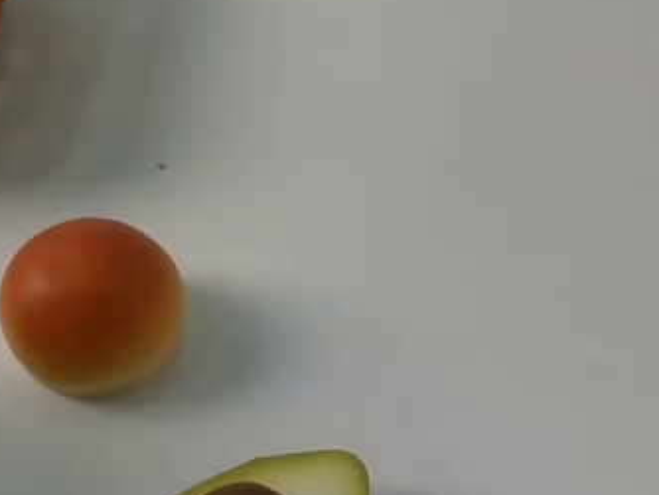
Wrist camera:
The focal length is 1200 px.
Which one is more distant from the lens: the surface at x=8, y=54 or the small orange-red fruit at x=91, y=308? the surface at x=8, y=54
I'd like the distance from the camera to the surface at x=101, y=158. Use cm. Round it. 55 centimeters
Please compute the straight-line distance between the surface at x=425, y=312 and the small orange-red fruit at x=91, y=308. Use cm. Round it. 13 centimeters
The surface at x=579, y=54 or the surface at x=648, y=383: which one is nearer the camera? the surface at x=648, y=383
